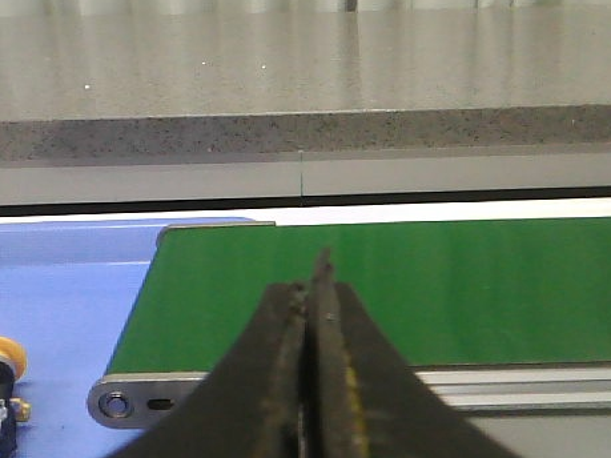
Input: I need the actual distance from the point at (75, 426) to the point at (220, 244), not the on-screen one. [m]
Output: 0.131 meters
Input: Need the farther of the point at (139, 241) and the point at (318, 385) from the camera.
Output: The point at (139, 241)
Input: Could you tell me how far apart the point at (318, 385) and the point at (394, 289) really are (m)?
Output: 0.281 meters
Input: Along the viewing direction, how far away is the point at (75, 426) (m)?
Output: 0.376 meters
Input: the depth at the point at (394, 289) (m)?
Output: 0.370 meters
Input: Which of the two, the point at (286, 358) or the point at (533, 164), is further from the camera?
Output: The point at (533, 164)
